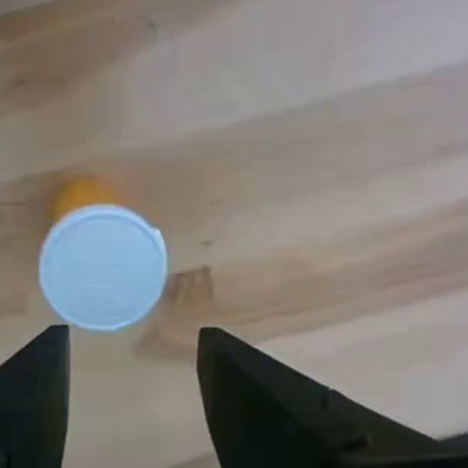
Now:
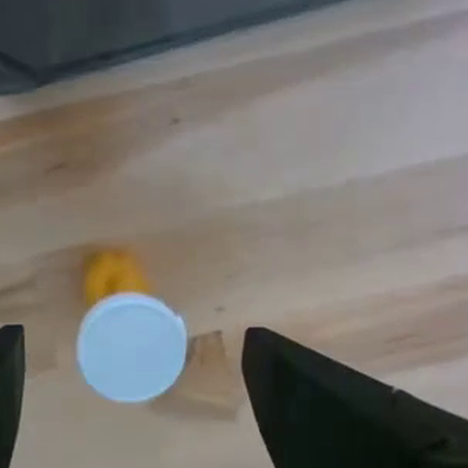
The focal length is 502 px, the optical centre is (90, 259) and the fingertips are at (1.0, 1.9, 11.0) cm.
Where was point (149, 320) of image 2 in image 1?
[121, 233]
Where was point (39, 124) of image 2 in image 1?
out of view
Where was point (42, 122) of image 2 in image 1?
[2, 29]
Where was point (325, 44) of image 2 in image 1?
out of view
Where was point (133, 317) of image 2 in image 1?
[101, 231]
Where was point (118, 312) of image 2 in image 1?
[84, 228]
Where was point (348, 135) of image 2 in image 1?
[344, 40]
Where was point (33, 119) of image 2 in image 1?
out of view
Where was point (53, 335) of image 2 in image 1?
[19, 278]
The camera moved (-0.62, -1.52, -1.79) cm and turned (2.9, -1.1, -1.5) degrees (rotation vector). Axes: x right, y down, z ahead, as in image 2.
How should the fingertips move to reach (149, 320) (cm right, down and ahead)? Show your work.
Same point in image 1: (121, 233)
Lens distortion: small
With the camera's turn undone = (121, 233) rotated by (-2.9, 1.1, 1.5) degrees = (131, 259)
Parallax in y = 259 − 320 = -61 px
Pixels from centre = 259 − 259 = 0 px
Depth = (focal length × move down − pixels from centre × move ahead) ÷ parallax = (502 × (-1.52) − 0 × (-1.79)) ÷ (-61) = (-763.04 − 0) ÷ (-61) = -763.04 ÷ (-61) = 12.5 cm
Right of the camera = (x − centre x) × depth ÷ focal length = (149 − 90) × 12.5 ÷ 502 = 1.5 cm
Down from the camera = (y − centre y) × depth ÷ focal length = (320 − 259) × 12.5 ÷ 502 = 1.5 cm
From the fingertips = (right, down, depth) − fingertips = (1.5, 1.5, 12.5) − (1.0, 1.9, 11.0) = (0.5, -0.4, 1.5) cm
Between the fingers? no
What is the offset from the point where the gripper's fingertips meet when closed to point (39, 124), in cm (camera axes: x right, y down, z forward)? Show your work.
Same point in image 1: out of view, so can't triangulate
Estimated depth ≈ 17.0 cm
Right of the camera = (x − centre x) × depth ÷ focal length = (39 − 90) × 17.0 ÷ 502 = -1.7 cm
Down from the camera = (y − centre y) × depth ÷ focal length = (124 − 259) × 17.0 ÷ 502 = -4.6 cm
From the fingertips = (right, down, depth) − fingertips = (-1.7, -4.6, 17.0) − (1.0, 1.9, 11.0) = (-2.7, -6.5, 6.0) cm
Between the fingers? no
